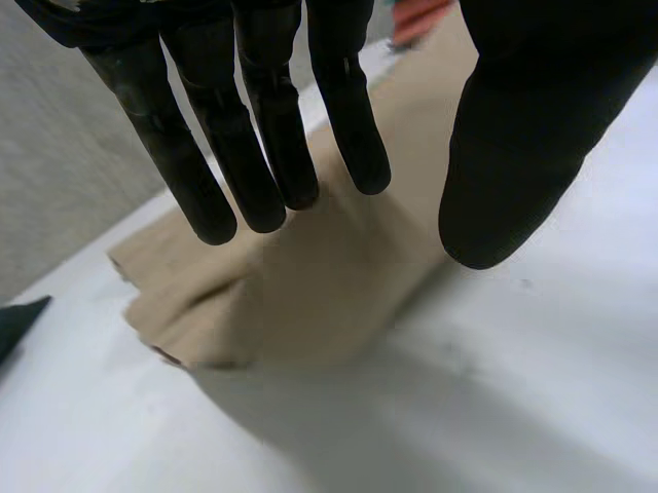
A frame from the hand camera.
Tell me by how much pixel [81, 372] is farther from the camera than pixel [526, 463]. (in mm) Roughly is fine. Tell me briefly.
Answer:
Close to 170 mm.
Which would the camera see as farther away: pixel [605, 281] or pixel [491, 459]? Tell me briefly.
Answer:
Pixel [605, 281] lies farther out.
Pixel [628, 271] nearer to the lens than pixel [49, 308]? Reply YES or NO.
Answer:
YES
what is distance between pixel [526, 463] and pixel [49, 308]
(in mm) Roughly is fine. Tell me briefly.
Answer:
Close to 528 mm.
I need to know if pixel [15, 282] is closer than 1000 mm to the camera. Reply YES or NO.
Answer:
YES
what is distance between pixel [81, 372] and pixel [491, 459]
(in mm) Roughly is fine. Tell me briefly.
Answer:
Around 313 mm.
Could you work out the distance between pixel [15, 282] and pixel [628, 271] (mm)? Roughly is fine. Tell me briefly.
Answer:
The distance is about 766 mm.
